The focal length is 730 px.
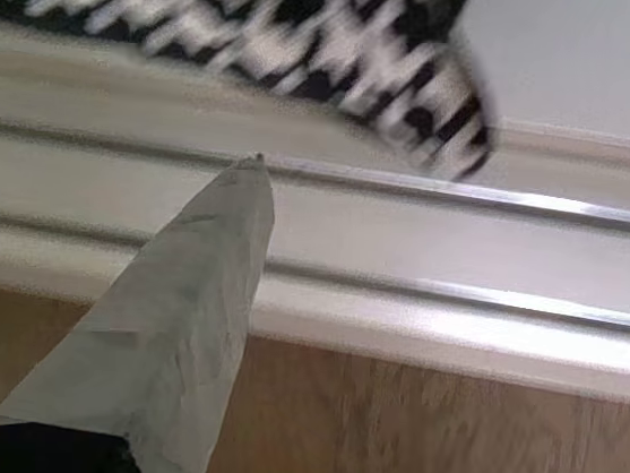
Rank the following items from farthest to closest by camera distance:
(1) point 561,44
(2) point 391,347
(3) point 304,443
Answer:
(3) point 304,443 → (2) point 391,347 → (1) point 561,44

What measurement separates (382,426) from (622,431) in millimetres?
127

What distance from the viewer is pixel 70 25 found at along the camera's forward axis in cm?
22.0

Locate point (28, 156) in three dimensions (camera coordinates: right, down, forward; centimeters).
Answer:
(-12.0, -3.5, 35.2)

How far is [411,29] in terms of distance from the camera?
0.538 feet

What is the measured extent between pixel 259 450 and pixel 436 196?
0.201 meters

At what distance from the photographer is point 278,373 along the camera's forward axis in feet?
1.342

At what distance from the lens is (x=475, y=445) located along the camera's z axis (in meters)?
0.379

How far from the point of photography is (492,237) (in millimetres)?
288

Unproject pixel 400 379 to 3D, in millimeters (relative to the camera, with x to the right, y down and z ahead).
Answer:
(47, 76, 387)

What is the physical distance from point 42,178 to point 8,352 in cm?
15.3

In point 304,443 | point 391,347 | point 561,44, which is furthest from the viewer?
point 304,443

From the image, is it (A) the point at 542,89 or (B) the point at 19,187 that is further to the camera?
(B) the point at 19,187

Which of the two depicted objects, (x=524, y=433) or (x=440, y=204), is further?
(x=524, y=433)

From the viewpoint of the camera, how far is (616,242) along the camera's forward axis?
27.2cm

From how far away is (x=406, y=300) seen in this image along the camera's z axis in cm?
30.6

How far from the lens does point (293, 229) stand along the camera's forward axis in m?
0.316

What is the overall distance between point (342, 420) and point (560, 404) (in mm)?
118

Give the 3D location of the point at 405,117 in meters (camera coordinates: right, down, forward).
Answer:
(0.022, -0.028, 0.172)

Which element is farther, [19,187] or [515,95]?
[19,187]

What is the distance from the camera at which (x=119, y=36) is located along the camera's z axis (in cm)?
21.3

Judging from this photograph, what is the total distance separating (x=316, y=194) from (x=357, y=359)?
0.391ft

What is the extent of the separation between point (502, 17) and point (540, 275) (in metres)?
0.102
